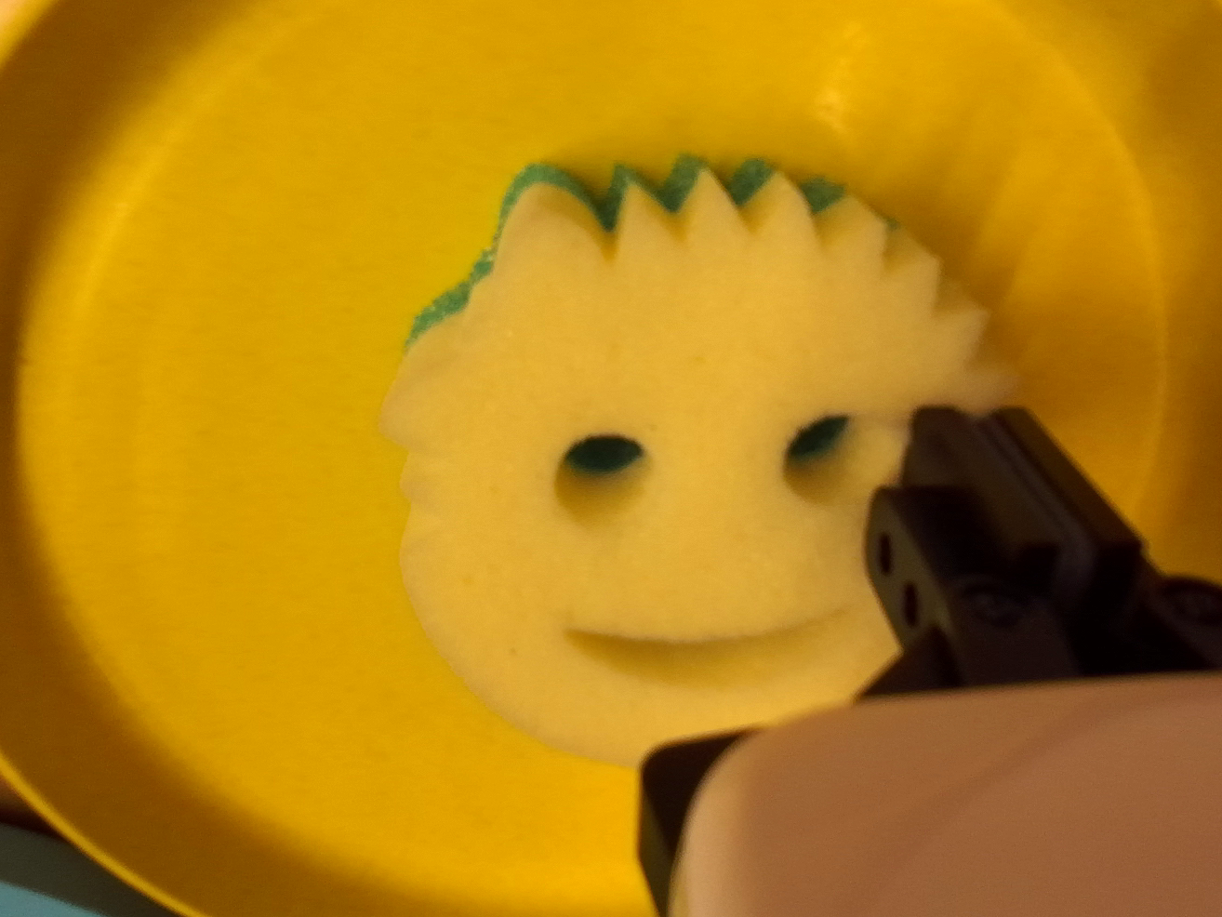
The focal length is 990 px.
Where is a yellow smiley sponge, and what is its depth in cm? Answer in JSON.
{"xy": [681, 357], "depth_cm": 14.4}
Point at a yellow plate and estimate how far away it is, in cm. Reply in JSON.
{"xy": [221, 166], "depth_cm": 16.1}
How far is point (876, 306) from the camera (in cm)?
14.4
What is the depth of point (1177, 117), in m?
0.157
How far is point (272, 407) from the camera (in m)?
0.183
